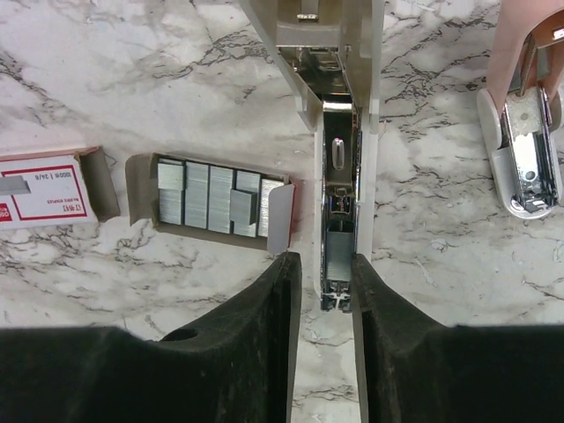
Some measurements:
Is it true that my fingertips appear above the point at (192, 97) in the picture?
no
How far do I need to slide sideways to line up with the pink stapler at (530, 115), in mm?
84 mm to the right
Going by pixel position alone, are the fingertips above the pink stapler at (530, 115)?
no
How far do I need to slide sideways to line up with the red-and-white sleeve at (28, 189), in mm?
154 mm to the left
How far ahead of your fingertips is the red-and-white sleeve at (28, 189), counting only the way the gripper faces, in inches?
2.1 in
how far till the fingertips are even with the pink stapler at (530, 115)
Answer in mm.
49 mm
